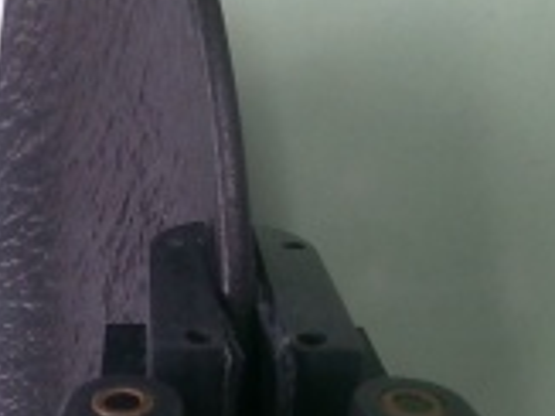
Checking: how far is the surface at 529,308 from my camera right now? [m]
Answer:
0.171
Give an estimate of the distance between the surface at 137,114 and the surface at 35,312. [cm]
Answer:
9.0
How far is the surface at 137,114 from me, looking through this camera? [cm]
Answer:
16.2
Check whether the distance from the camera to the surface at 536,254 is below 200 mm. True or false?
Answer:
True.
